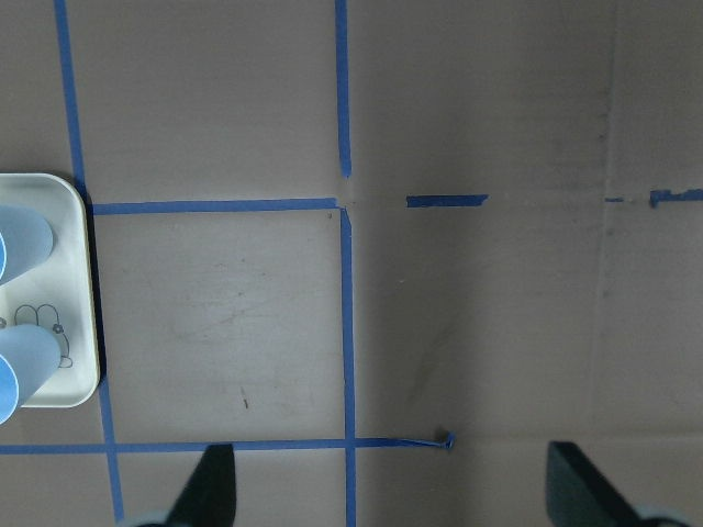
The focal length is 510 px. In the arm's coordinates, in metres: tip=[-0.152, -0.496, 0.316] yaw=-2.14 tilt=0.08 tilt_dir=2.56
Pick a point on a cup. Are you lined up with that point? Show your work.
Cup: at (25, 231)
Going straight down, the gripper lands at: (367, 263)
Gap right in the picture ≈ -0.289 m
Gap up in the picture ≈ 0.037 m
Picture right, in the arm's axes = (cos(yaw), sin(yaw)) = (cos(-2.14), sin(-2.14)) = (-0.539, -0.842)
Picture up, in the arm's axes = (-sin(yaw), cos(yaw)) = (0.842, -0.539)
Move = gap right × picture right + gap up × picture up = -0.289 × (-0.539, -0.842) + 0.037 × (0.842, -0.539) = (0.187, 0.223) m
Goal = tip + move = (-0.152, -0.496) + (0.187, 0.223) = (0.035, -0.273) m
Length of the move = √(0.187² + 0.223²) = 0.291 m
Lined up (within 0.02 m)? 0.291 ≥ 0.02, so no
